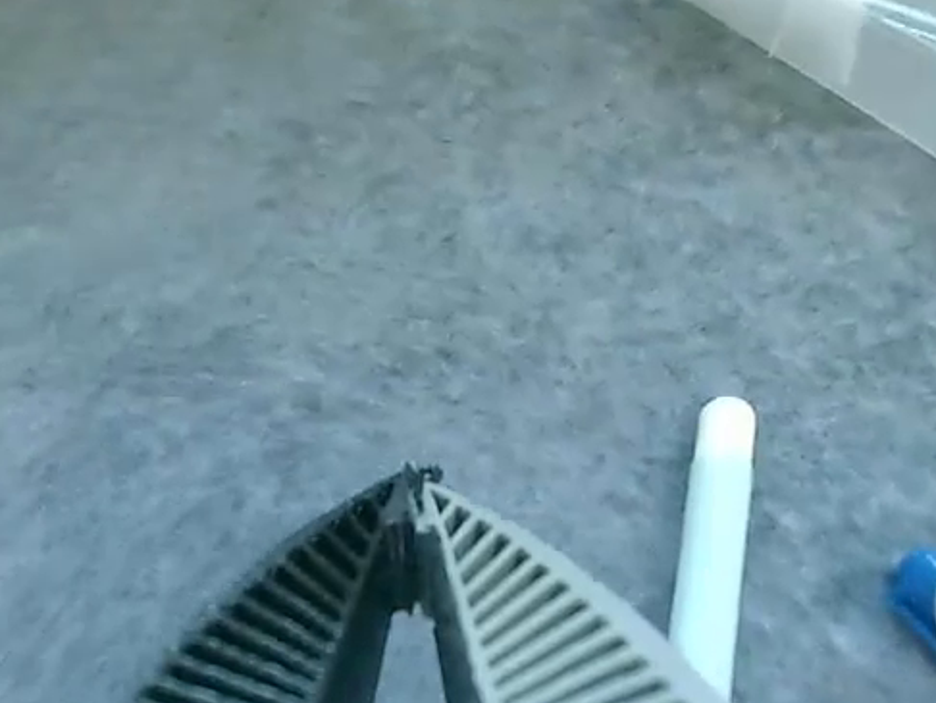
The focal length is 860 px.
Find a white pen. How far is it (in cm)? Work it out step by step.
Location: (713, 520)
Opposite edges: (682, 542), (743, 549)
Size in the image = √((743 - 682)² + (549 - 542)²) = 61 px
Real size ≈ 1.2 cm
Depth = focal length × real size / size in the image = 860 × 1.2 / 61 = 16.9 cm
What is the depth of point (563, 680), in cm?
8.8
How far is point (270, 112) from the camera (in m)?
0.28
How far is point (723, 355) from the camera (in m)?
0.20
